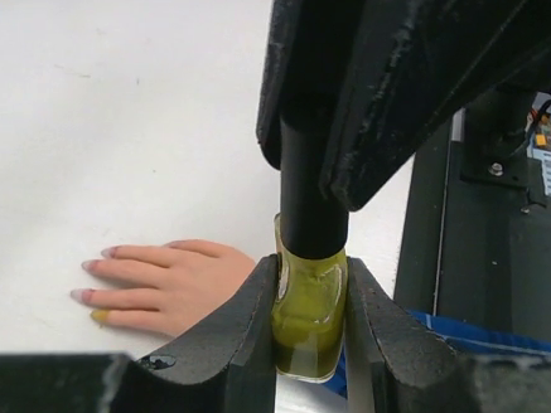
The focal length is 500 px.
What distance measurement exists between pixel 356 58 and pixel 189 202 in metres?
0.420

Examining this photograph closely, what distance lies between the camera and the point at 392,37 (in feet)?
0.253

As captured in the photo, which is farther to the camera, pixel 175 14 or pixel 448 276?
pixel 175 14

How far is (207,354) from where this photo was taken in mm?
80

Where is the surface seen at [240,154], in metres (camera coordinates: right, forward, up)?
(-0.037, 0.534, 0.056)

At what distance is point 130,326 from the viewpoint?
395mm

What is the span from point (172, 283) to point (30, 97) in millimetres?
349

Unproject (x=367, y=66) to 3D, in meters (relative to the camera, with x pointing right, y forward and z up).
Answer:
(0.015, 0.081, 0.023)

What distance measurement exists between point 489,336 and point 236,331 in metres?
0.330

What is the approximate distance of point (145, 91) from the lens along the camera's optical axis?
0.608 meters

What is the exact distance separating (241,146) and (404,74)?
0.465m

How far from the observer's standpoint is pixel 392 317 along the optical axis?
9.6 centimetres

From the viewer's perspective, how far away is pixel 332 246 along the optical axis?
0.381 feet

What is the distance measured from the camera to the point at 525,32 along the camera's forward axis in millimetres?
96

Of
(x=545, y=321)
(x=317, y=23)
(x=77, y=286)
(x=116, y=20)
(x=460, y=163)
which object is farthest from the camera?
(x=116, y=20)

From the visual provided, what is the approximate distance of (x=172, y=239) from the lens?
462 millimetres

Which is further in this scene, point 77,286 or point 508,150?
point 508,150
